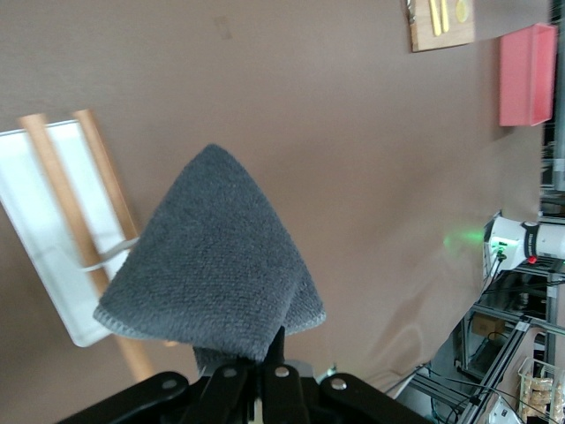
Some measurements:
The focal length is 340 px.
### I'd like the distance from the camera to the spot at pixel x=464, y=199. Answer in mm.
about 1095 mm

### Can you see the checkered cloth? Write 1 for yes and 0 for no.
0

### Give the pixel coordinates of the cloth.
x=217, y=257

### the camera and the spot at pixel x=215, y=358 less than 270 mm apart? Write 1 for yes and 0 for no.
1

